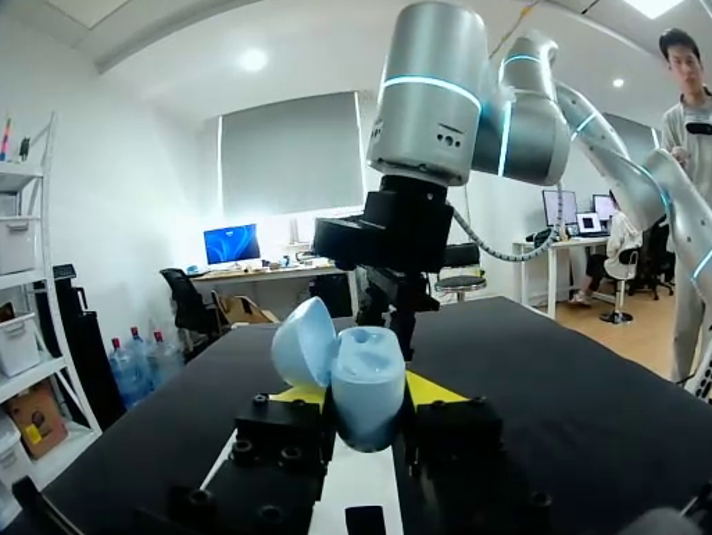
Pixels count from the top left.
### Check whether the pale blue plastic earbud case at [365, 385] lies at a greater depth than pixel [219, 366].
No

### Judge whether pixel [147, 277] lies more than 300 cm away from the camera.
No

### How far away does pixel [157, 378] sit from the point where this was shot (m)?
Approximately 1.528 m.

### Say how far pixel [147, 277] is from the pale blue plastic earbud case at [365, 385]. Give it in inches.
It comes to 104.1 in.

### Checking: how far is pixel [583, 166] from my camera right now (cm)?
The camera is 254.7 cm from pixel [583, 166].

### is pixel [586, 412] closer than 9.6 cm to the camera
No

